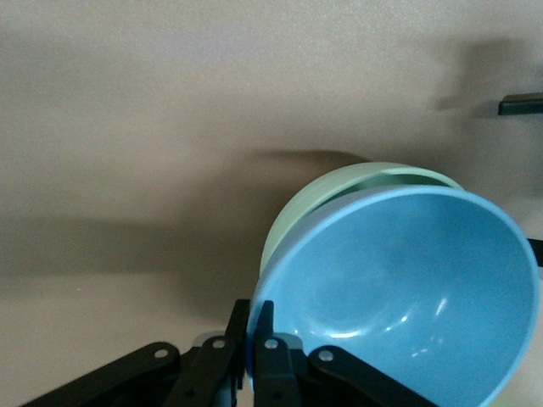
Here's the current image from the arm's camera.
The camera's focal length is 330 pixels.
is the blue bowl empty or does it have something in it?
it looks empty
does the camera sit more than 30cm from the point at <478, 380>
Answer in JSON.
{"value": false}
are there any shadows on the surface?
yes, a few
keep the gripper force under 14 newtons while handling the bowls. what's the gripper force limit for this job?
the gripper force should stay under 14 newtons.
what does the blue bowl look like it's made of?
it looks like smooth, shiny plastic.
